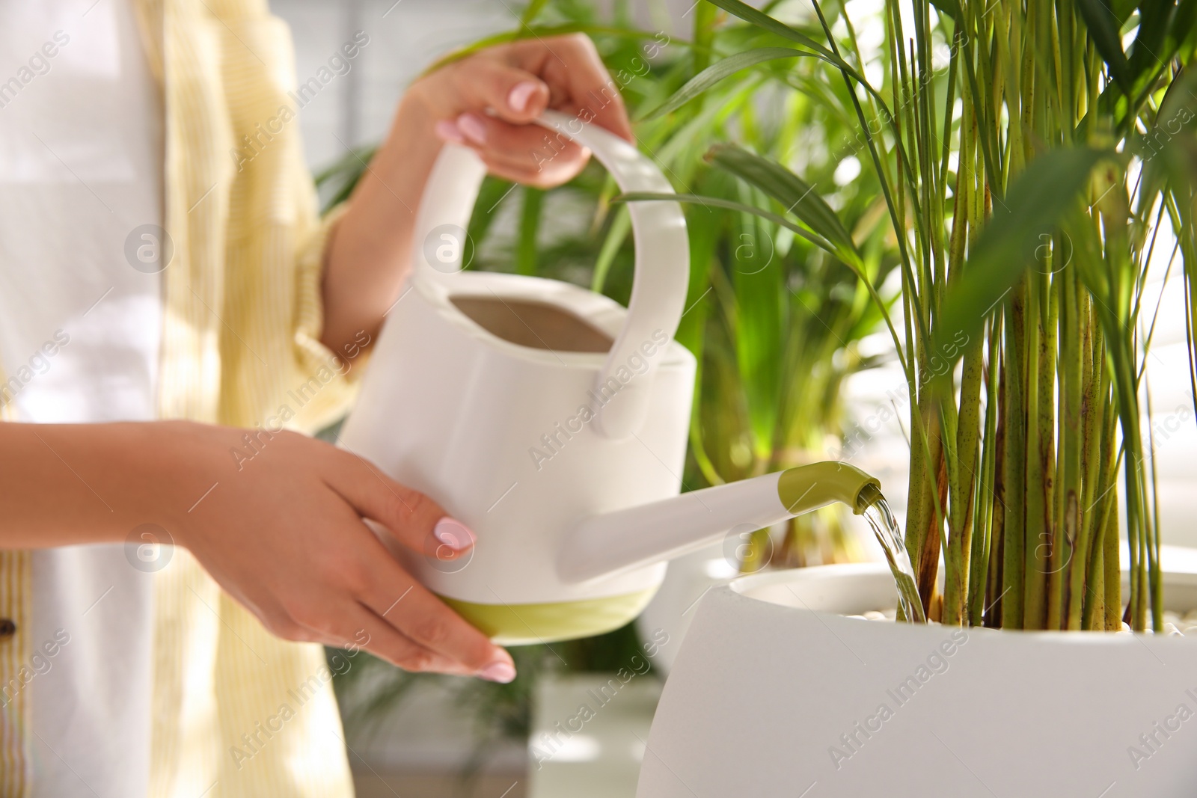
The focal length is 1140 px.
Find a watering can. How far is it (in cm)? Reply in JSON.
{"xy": [556, 418], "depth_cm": 58.3}
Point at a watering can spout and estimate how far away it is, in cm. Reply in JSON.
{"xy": [709, 518], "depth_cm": 53.6}
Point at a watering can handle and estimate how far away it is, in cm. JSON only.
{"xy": [646, 238], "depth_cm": 58.2}
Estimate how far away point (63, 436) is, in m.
0.611
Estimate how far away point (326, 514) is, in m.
0.596
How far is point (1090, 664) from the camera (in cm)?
39.9
